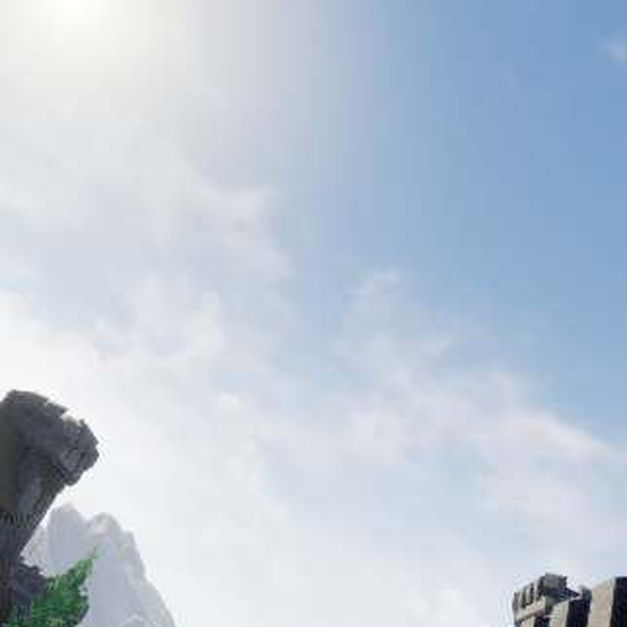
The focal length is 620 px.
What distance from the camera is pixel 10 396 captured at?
53432mm

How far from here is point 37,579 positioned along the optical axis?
73.1m

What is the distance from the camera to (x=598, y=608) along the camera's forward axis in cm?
1656

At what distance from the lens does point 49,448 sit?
51884mm

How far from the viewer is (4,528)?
1949 inches

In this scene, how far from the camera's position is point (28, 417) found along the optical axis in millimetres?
53069

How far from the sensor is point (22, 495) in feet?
165

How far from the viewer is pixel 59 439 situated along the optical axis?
171 ft

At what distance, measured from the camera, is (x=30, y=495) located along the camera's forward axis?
5140cm

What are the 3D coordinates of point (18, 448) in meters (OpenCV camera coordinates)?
(-25.01, 11.09, 50.97)
